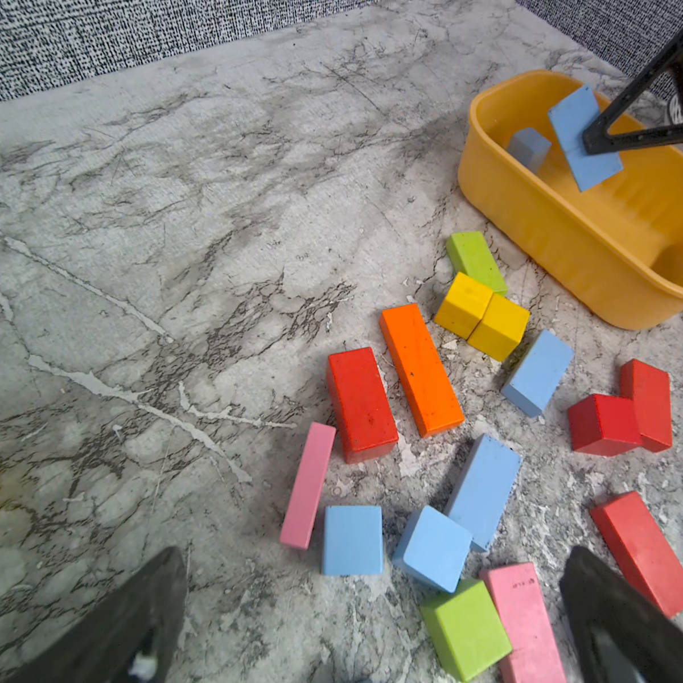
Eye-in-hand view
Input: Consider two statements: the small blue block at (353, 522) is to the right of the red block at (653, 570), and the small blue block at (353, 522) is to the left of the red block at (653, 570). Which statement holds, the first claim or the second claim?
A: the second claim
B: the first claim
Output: A
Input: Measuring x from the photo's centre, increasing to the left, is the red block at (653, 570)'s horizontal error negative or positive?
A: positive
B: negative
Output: B
